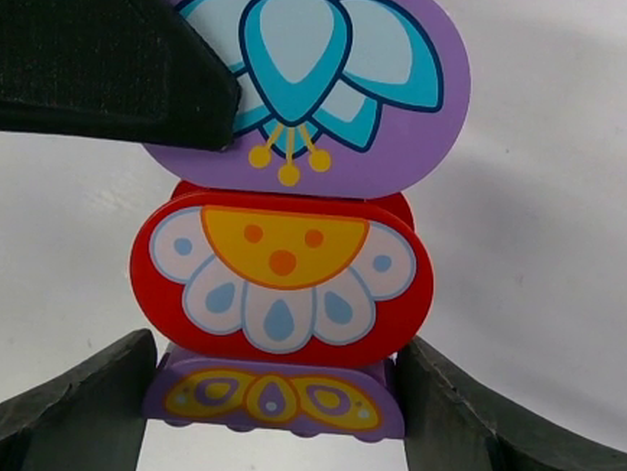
1. Which one is more distant from the lens: pixel column 205, row 421 or pixel column 543, row 333?
pixel column 543, row 333
2. What depth does the camera see pixel column 187, row 354 at? Measure in cm. Number only.
12
3. How much distance lies between pixel column 187, row 354 and pixel column 499, row 327, point to point? Measure in cm. Number only.
15
4. Work out whether pixel column 624, row 317 or pixel column 130, row 296 is the more distant one.
pixel column 130, row 296
5. In terms of depth, which comes first from the camera: pixel column 403, row 148 or pixel column 499, row 327?
pixel column 403, row 148
6. If I drew a straight line from pixel column 205, row 421 to pixel column 624, row 317, how long would it be? Measure in cm. Number only.
17
